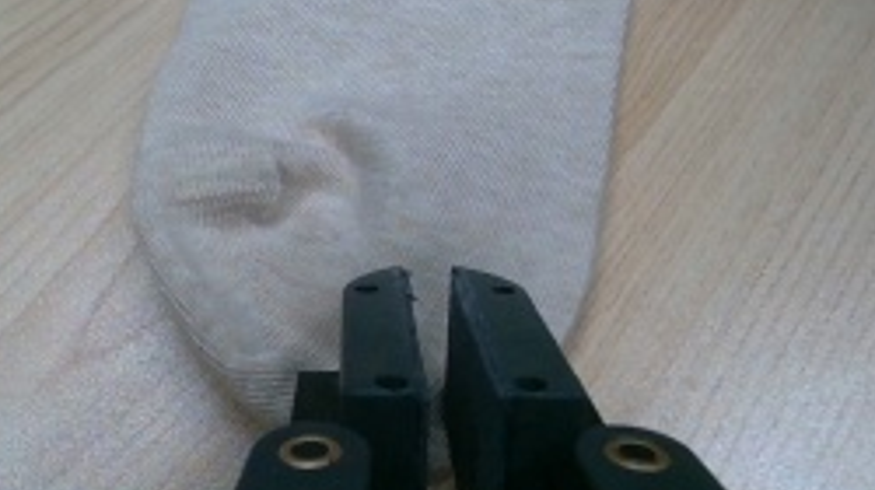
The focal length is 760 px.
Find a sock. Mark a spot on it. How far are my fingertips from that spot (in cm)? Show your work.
Where the fingertips would meet: at (418, 341), depth ≈ 11.4 cm
Sock: at (376, 134), depth ≈ 12.1 cm
Forward = object depth - fingertip depth = 12.1 - 11.4 = 0.7 cm
Right of the fingertips ≈ -0.6 cm
Down from the fingertips ≈ -3.2 cm
Distance = √(forward² + right² + down²) = √(0.7² + (-0.6)² + (-3.2)²) = 3.3 cm
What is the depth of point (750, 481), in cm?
11.2
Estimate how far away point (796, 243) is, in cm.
13.0
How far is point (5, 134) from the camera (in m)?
0.135
